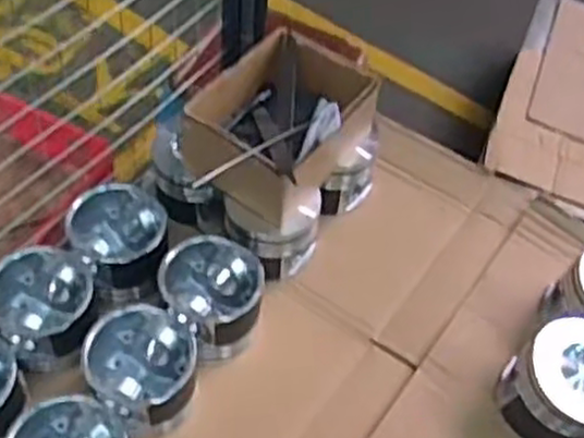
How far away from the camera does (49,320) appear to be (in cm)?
86.4

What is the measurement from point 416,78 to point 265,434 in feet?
4.09

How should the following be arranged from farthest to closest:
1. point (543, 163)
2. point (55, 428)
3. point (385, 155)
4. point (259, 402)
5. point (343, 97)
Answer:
point (543, 163) > point (385, 155) > point (343, 97) > point (259, 402) > point (55, 428)

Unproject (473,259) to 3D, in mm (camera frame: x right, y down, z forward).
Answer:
(231, 52, 1027)

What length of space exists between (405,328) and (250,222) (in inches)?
8.90

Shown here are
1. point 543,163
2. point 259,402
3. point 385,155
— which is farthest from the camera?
point 543,163

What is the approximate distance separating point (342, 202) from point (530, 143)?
2.963 feet

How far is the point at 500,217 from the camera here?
107.0 centimetres

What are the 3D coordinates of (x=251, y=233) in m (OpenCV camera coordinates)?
(-0.048, 0.017, 0.935)

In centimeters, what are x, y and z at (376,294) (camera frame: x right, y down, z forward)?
(10.4, 9.4, 99.3)

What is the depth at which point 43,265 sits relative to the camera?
86.9 cm

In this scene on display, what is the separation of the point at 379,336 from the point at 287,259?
0.14 meters

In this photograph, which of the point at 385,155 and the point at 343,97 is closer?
the point at 343,97

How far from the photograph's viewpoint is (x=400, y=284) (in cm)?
100.4

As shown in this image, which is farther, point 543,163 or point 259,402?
point 543,163

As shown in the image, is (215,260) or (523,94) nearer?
(215,260)

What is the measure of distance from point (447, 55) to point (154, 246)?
2.12 metres

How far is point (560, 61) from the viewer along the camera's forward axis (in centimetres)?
200.3

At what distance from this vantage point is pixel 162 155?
0.98 meters

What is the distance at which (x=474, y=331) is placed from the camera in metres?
0.95

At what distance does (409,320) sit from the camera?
3.174ft

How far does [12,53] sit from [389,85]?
929mm

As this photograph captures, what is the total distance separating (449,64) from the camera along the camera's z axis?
2.81 m
